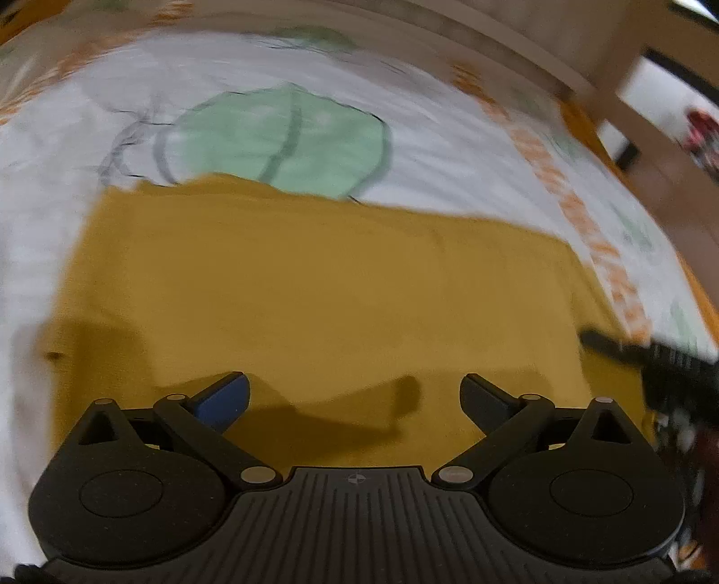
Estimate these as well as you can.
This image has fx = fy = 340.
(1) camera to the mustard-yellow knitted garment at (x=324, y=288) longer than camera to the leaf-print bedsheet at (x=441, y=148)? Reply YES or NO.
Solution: NO
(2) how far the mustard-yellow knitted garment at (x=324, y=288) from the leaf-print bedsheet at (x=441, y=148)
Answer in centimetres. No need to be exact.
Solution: Approximately 27 centimetres.
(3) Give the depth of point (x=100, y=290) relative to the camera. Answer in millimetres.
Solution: It's 141 millimetres away.
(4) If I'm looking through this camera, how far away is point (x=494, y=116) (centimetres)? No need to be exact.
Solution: Roughly 56 centimetres from the viewpoint.
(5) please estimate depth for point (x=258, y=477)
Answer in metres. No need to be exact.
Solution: Somewhere near 0.06 metres.
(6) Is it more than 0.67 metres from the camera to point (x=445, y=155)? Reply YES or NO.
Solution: NO
